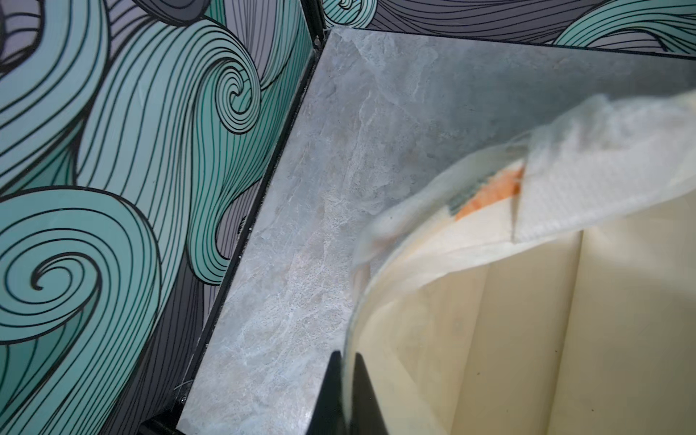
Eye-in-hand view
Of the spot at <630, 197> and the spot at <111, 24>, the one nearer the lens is the spot at <630, 197>.
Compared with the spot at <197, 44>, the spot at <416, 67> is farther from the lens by 145 millimeters.
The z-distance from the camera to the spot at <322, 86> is 471 millimeters.
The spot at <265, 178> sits 477 millimeters from the camera.
